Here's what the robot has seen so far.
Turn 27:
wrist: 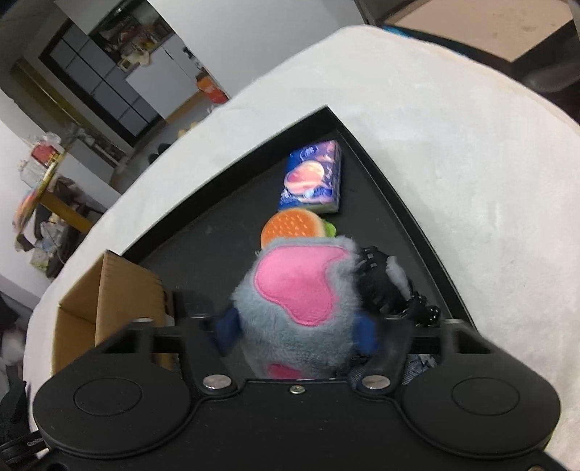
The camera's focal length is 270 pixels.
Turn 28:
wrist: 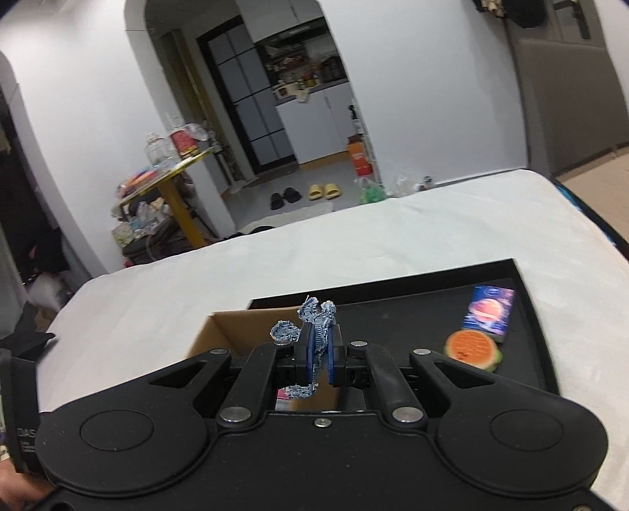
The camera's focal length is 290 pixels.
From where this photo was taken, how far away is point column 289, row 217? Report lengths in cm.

approx. 177.0 cm

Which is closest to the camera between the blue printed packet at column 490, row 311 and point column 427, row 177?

the blue printed packet at column 490, row 311

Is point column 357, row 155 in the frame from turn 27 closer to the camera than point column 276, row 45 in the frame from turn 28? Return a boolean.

true

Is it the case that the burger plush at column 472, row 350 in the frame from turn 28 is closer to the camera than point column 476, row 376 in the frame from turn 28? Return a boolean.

false

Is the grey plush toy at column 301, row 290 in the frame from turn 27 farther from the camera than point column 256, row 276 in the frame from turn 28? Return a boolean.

false

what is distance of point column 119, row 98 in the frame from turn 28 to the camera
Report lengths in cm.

approx. 125.3 cm

